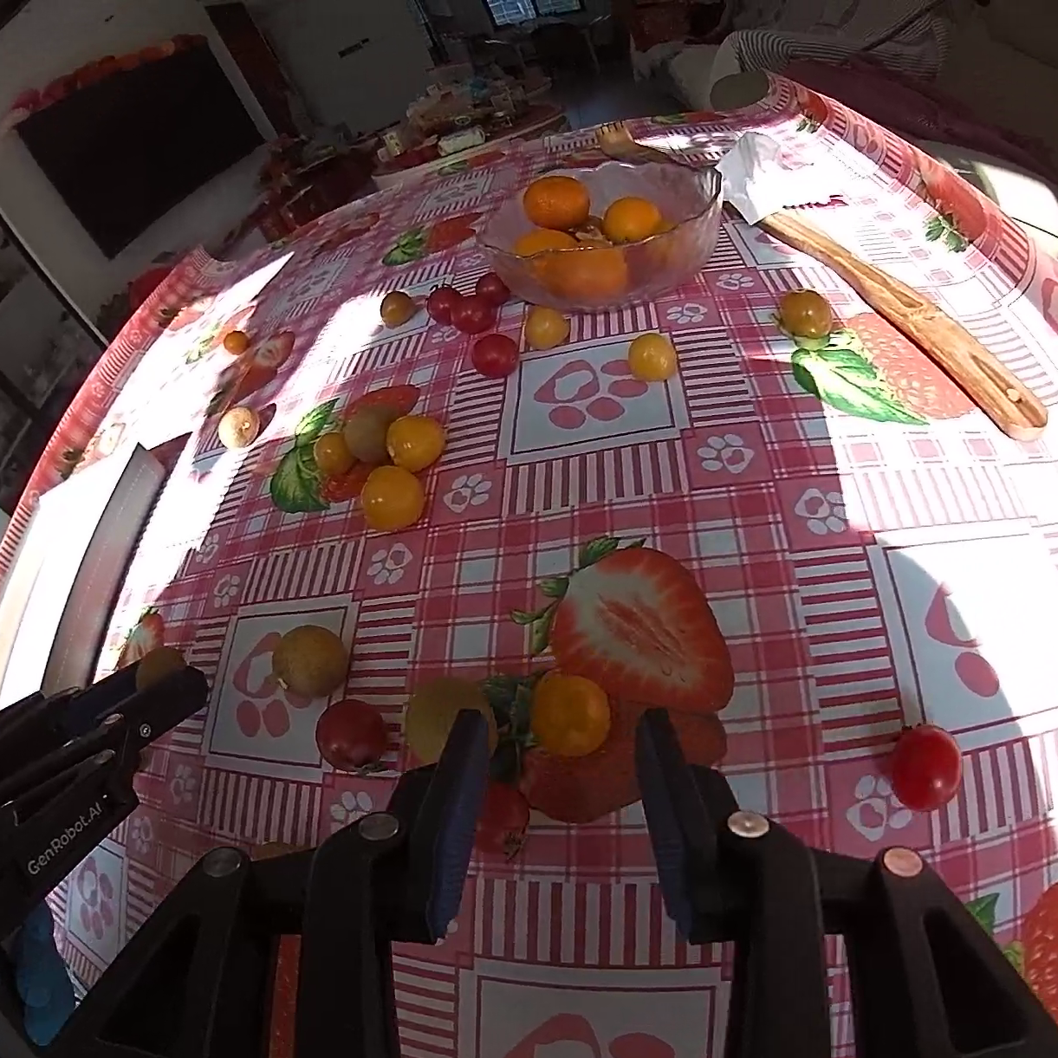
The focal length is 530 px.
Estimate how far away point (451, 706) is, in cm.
14.3
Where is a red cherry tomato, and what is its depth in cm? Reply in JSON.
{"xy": [926, 764], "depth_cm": 10.4}
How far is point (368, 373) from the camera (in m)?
0.267
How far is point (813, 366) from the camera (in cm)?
18.7
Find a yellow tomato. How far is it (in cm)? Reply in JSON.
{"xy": [570, 713], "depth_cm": 13.1}
